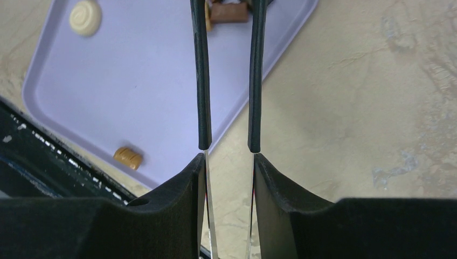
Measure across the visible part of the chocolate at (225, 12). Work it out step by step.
Physical size ≈ 3.5 cm
Opposite edges: (210, 13), (247, 12)
Size in pixels = √((247 - 210)² + (13 - 12)²) = 37 px
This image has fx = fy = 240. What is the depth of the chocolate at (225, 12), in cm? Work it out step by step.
Distance = focal length · physical size / size in pixels = 240 · 3.5 / 37 = 22.7 cm
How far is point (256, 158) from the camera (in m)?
0.130
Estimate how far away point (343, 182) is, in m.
0.298
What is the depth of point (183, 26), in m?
0.244
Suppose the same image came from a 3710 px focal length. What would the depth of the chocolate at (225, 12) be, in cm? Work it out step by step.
Distance = focal length · physical size / size in pixels = 3710 · 3.5 / 37 = 350.9 cm
